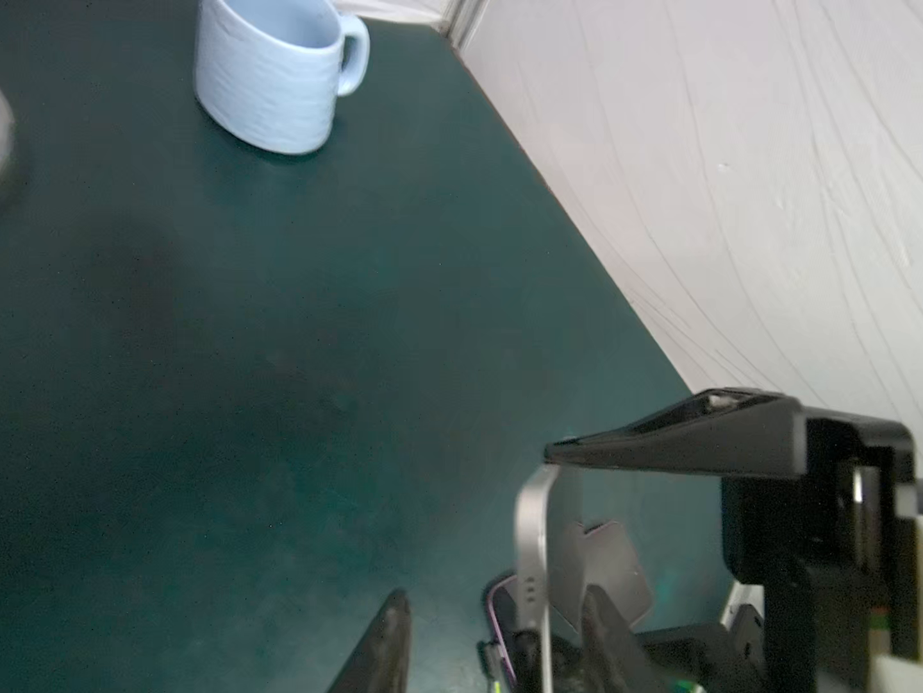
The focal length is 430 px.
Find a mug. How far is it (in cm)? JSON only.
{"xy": [272, 68], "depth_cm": 30.3}
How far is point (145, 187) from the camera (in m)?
0.294
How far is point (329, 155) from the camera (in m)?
0.389
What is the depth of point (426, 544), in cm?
29.2
